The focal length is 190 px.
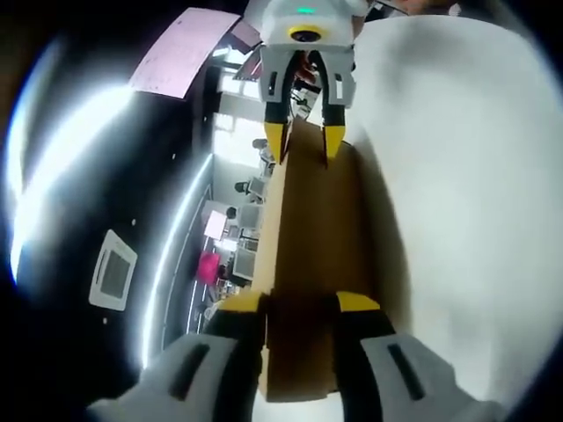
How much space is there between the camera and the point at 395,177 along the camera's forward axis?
15.5 centimetres

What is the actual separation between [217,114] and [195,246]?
3821 millimetres

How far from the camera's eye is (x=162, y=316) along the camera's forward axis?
3.057 m

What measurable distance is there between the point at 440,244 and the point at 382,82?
0.232 meters

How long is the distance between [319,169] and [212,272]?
318.7 cm

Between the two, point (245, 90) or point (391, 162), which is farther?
point (245, 90)

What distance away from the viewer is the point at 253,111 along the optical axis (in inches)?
166.62

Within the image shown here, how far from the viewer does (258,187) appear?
3581mm

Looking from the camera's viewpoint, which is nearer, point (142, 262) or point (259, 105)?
point (142, 262)

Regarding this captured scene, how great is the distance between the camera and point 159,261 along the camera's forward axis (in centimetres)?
291.3

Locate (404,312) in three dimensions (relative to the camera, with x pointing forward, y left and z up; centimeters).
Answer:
(10.5, -8.1, -7.3)

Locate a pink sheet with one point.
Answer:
(179, 54)

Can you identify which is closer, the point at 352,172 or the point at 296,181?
the point at 296,181

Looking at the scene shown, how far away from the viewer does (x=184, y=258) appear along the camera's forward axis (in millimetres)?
4404

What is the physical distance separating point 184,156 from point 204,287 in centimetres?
368.0

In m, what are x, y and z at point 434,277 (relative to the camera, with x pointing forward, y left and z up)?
(0.091, -0.092, -0.043)

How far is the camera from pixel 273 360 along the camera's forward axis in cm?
7.9

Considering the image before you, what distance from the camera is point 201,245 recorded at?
494.9 centimetres
